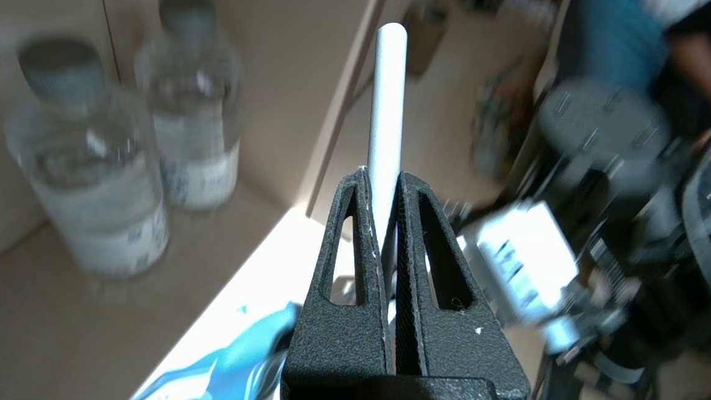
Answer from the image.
How far away from the viewer does pixel (456, 65) sit? A rough figure will do. Spell it out.
Two hundred nine centimetres
How far is pixel (193, 75) from me, looking through this camera? A rough figure will do. Spell it out.
Twenty-six centimetres
What's the distance to pixel (429, 144) from the camera position? A rough figure will do. Spell it out.
One hundred sixty-eight centimetres
Is it more than 80 centimetres from the camera to pixel (173, 295)? Return a boolean.
False
From where this photo was taken, how far away is pixel (474, 37)? A rough figure will do. Spell it out.
Two hundred twenty-nine centimetres
